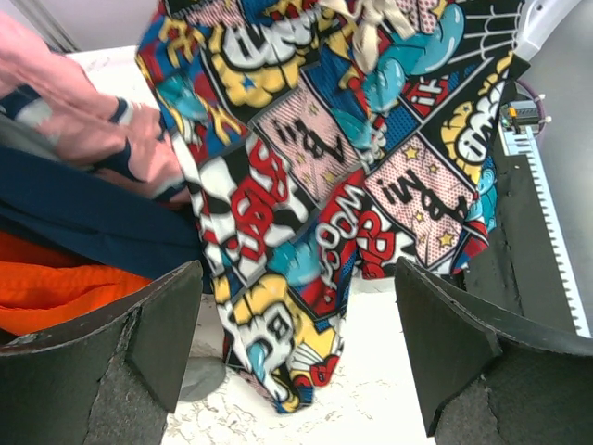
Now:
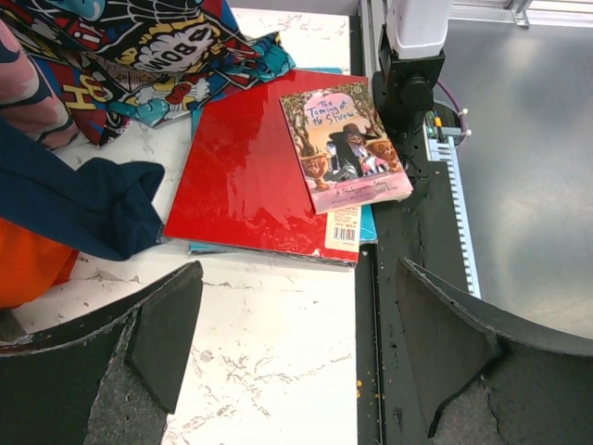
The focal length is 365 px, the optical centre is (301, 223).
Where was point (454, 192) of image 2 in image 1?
[538, 185]
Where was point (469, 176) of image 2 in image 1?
[553, 166]
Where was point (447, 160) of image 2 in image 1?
[527, 152]
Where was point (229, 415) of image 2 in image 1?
[336, 421]
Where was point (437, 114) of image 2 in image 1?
[513, 104]
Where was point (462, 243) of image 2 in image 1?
[552, 239]
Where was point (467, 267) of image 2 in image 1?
[560, 265]
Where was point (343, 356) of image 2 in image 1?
hidden
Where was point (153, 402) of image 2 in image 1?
on the gripper
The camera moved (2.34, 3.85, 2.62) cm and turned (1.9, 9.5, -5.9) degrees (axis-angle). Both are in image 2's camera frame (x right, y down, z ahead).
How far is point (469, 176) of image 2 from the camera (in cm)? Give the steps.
Same point in image 1: (553, 166)
Lens distortion: small
Without the rotation = (553, 166) rotated by (-1.9, -9.5, 5.9) degrees = (475, 204)
Shift in y = 204 - 176 = 28 px
Pixels from centre = 204 - 223 = -19 px
Depth = (focal length * move down - pixels from centre * move ahead) / shift = (365 * 3.85 - (-19) * 2.62) / 28 = (1405.25 - (-49.78)) / 28 = 1455.03 / 28 = 52.0 cm
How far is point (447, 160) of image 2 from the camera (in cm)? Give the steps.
Same point in image 1: (527, 152)
Lens distortion: small
Without the rotation = (527, 152) rotated by (-1.9, -9.5, 5.9) degrees = (454, 188)
Shift in y = 188 - 160 = 28 px
Pixels from centre = 188 - 223 = -35 px
Depth = (focal length * move down - pixels from centre * move ahead) / shift = (365 * 3.85 - (-35) * 2.62) / 28 = (1405.25 - (-91.7)) / 28 = 1496.95 / 28 = 53.5 cm
